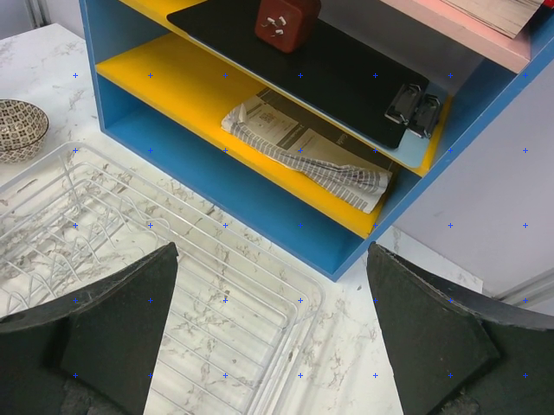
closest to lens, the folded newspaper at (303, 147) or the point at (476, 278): the folded newspaper at (303, 147)
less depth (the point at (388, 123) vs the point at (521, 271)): the point at (388, 123)
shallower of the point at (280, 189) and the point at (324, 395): the point at (324, 395)
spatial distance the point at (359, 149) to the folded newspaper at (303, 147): 4.0 in
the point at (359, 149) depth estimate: 21.6 in
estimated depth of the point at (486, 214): 22.6 in
